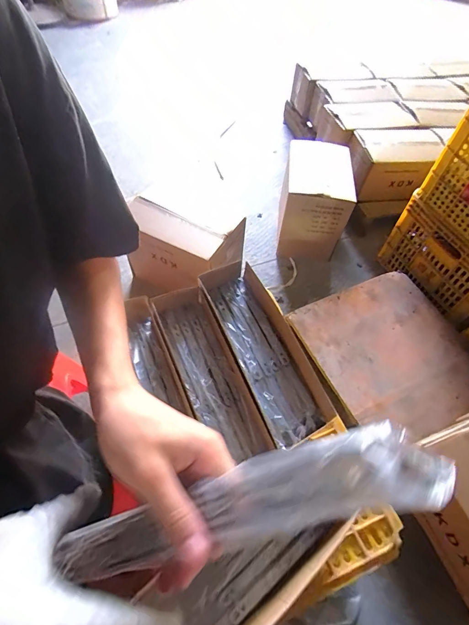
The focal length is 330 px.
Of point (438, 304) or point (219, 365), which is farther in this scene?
point (438, 304)

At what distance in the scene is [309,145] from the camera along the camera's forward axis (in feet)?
3.986

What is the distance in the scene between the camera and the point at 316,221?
1.139 m

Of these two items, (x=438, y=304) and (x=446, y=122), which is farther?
(x=446, y=122)

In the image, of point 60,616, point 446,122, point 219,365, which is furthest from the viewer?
point 446,122

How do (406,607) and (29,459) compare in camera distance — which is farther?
(406,607)

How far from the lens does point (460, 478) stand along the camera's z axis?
0.617m

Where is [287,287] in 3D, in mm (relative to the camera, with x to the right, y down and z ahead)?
(201, -94, 1243)

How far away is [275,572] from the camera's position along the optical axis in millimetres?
447

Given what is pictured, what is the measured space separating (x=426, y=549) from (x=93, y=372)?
92.7 cm

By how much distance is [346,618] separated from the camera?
2.342 feet

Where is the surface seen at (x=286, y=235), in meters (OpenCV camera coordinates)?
(0.199, -0.295, 1.264)

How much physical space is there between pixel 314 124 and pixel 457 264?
3.365ft

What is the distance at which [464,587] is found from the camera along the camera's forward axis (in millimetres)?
609

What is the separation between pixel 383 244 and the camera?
1253mm

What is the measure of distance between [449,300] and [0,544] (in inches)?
46.10

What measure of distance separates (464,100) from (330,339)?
1.175 m

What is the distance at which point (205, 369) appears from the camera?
56.3 centimetres

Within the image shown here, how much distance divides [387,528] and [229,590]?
0.295 m

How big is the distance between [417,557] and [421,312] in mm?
645

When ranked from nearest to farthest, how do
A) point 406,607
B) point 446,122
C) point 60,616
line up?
point 60,616, point 406,607, point 446,122

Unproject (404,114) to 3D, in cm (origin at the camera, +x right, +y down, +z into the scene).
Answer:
(70.2, -81.5, 135.8)

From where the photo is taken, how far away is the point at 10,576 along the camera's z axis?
0.184 m
